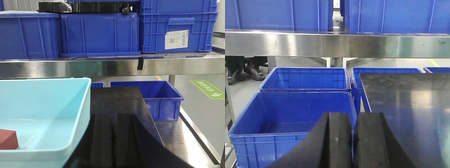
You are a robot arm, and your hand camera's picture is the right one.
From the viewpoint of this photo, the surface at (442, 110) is 44.0 cm away.
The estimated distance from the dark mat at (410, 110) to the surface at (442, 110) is 6.3 cm.
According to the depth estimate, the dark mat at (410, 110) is 43.9 cm from the camera.
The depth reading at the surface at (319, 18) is 59.2 cm.
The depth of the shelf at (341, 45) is 57.4 cm.
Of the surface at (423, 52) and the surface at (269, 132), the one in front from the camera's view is the surface at (423, 52).
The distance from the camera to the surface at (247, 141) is 79.1 cm.
